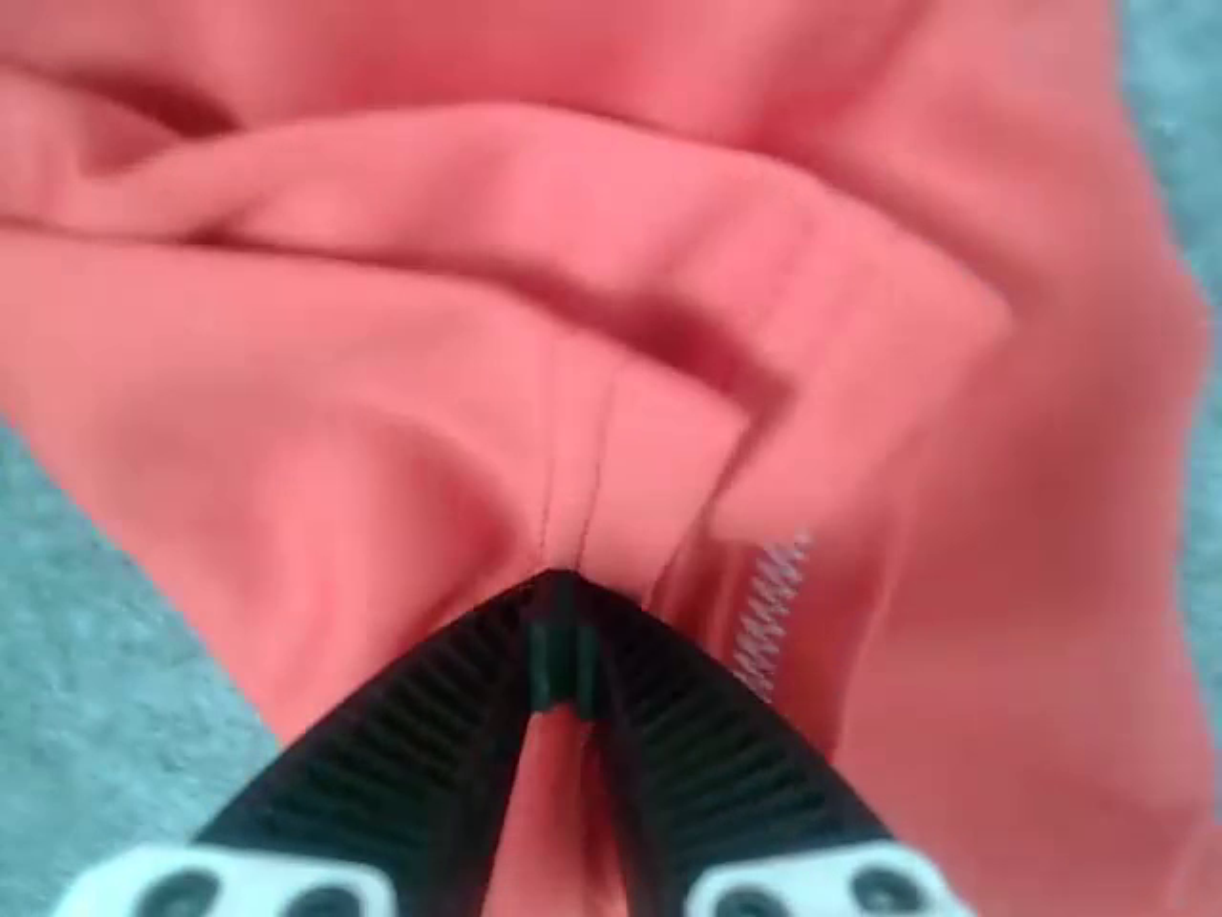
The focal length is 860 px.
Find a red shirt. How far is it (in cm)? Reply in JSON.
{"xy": [478, 289], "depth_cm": 10.4}
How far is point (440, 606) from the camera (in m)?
0.122
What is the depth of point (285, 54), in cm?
9.4
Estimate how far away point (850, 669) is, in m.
0.122
